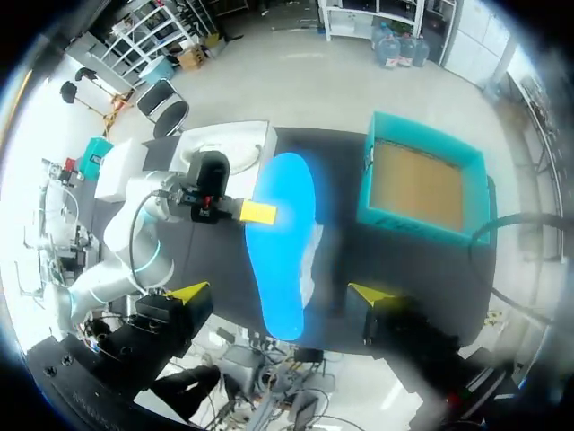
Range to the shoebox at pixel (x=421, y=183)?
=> 48.0 centimetres
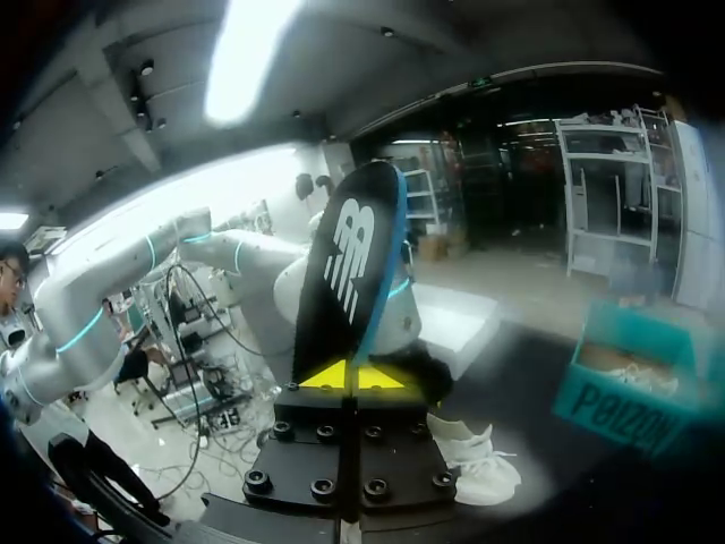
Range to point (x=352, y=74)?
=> 278.5 centimetres
